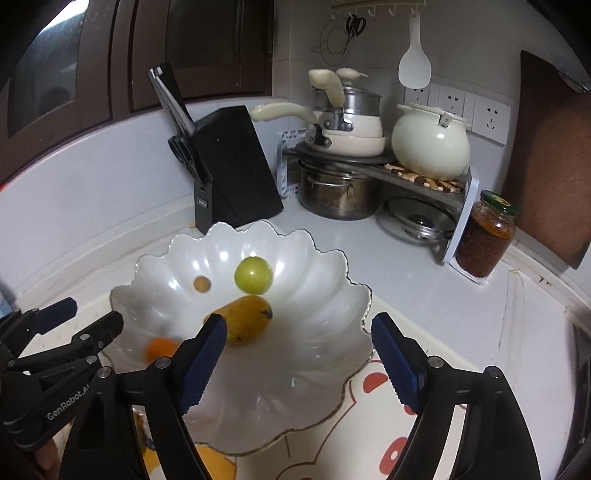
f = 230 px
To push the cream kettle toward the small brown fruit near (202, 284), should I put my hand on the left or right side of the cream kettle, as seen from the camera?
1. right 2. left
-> 1.
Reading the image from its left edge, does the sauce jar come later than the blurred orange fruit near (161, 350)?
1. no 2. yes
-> 2.
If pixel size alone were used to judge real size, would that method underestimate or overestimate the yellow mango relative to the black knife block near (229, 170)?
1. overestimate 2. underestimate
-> 1.
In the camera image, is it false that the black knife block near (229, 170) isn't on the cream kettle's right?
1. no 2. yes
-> 1.
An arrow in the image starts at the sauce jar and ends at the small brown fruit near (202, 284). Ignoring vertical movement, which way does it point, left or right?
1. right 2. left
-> 2.
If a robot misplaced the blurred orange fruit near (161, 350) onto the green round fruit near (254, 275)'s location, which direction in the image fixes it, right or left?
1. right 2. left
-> 2.
